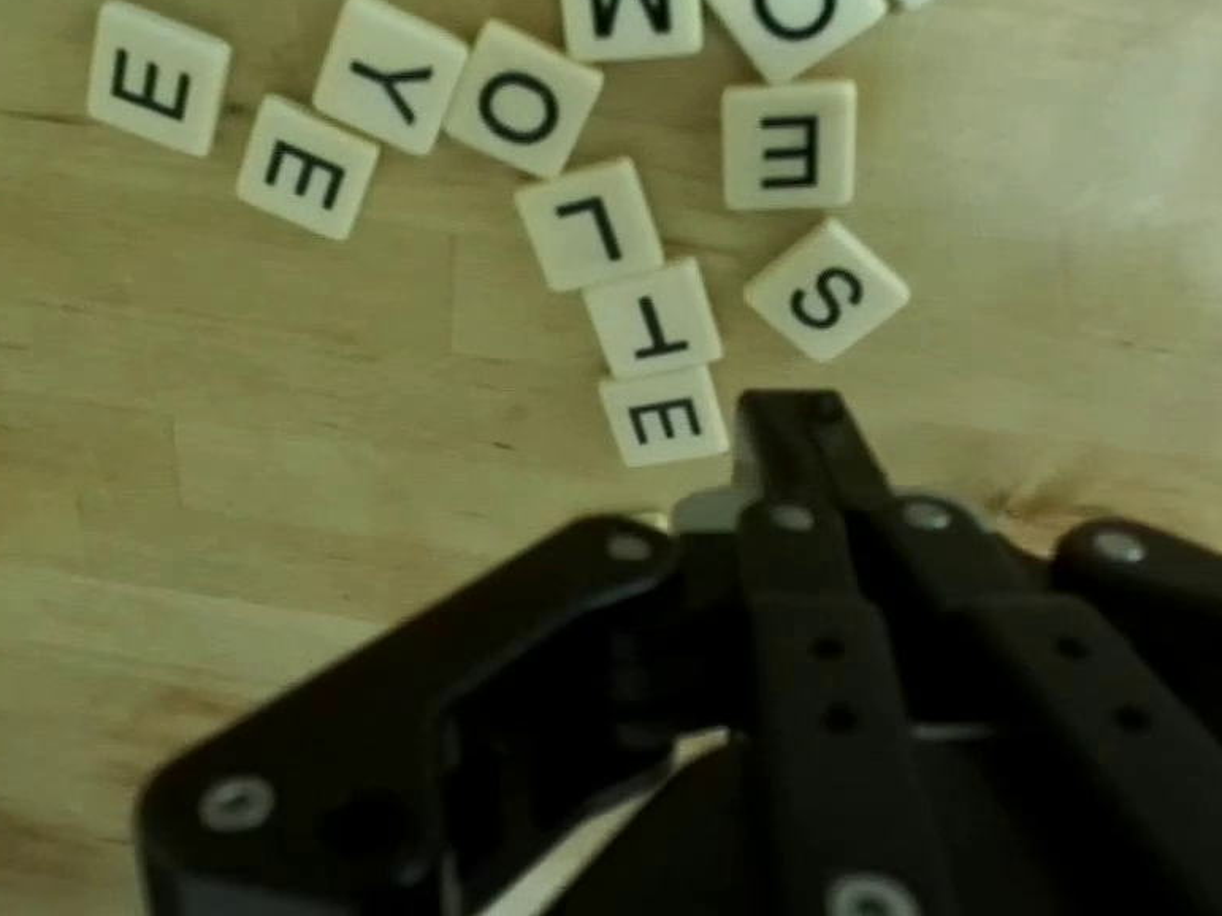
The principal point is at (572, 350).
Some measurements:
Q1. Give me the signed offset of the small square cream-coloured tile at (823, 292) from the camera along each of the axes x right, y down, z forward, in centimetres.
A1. 3.9, -0.9, 18.1

